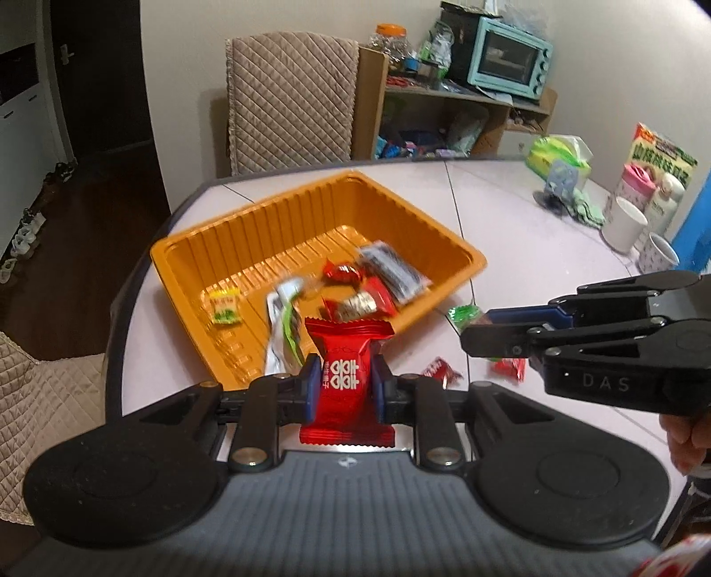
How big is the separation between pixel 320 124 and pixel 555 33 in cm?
116.6

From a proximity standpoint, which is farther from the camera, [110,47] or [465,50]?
[110,47]

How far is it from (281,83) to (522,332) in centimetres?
105.7

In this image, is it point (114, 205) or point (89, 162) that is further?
point (89, 162)

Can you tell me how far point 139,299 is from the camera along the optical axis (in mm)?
324

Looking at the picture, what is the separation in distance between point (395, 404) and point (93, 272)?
171.2 centimetres

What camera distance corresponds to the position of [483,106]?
3.819 feet

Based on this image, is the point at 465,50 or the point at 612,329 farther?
the point at 465,50

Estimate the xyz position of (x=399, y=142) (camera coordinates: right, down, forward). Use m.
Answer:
(0.209, -0.553, 1.230)

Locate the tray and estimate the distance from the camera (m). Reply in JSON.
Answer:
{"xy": [249, 240], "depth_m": 0.354}

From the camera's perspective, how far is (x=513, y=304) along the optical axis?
1.223 ft

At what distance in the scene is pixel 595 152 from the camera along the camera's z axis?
3.364 ft

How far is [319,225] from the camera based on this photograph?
0.411 meters

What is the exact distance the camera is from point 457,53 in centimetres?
102.5

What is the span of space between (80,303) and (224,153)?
0.950 m

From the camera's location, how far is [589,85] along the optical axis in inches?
35.77

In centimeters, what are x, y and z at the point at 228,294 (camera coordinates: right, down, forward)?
(-12.2, 1.4, 32.4)

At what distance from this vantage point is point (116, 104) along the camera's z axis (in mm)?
1892
